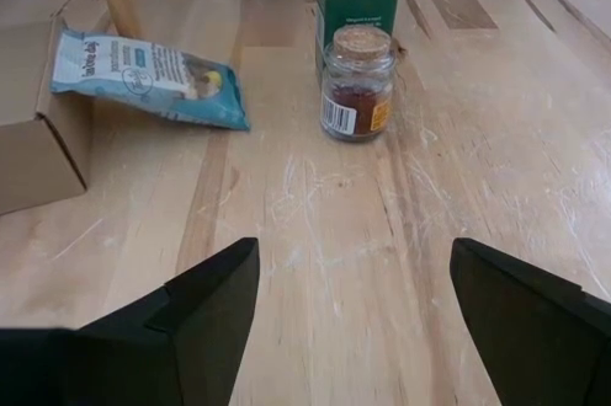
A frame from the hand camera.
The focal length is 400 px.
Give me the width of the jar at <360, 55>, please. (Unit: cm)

Something like 3.9 centimetres.

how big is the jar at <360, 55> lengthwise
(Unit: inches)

2.5 inches, roughly.

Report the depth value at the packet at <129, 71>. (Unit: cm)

Roughly 21.5 centimetres.

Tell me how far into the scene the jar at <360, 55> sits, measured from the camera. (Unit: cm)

It's 20.7 centimetres away.

